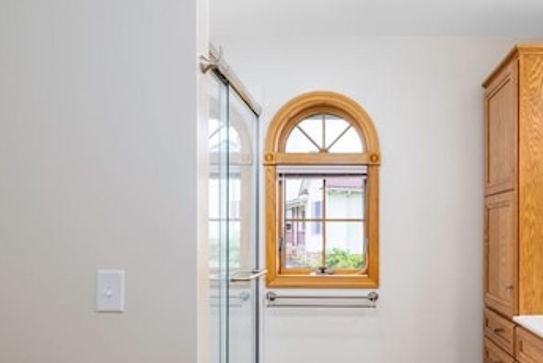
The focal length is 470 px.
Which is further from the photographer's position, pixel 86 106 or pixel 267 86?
pixel 267 86

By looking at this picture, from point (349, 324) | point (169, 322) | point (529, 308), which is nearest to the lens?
point (169, 322)

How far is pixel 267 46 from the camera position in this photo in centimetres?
310

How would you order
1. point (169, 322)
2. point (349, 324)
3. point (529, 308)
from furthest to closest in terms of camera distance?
point (349, 324), point (529, 308), point (169, 322)

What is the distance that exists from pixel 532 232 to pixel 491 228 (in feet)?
1.53

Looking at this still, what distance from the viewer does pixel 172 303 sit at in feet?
4.67

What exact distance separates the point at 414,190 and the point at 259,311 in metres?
1.22

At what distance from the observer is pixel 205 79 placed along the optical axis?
5.26ft

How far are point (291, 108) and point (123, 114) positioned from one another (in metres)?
1.61

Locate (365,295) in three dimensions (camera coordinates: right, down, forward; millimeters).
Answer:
(583, 708, 2807)

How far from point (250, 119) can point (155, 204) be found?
1.47 meters

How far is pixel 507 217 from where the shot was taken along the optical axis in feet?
7.39

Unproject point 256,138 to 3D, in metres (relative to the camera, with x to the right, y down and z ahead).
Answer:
(-0.07, -0.25, 2.99)

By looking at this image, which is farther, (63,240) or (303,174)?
(303,174)

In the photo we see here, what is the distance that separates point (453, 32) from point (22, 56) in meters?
2.28

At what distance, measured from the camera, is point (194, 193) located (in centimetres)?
145

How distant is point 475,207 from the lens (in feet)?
9.02

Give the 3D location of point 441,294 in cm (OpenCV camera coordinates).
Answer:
(105, 69, 273)

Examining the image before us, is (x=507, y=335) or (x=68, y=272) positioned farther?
(x=507, y=335)

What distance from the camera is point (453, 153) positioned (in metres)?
2.81

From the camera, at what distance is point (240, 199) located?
2.61 m

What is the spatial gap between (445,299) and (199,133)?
196 cm

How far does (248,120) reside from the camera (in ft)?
9.24
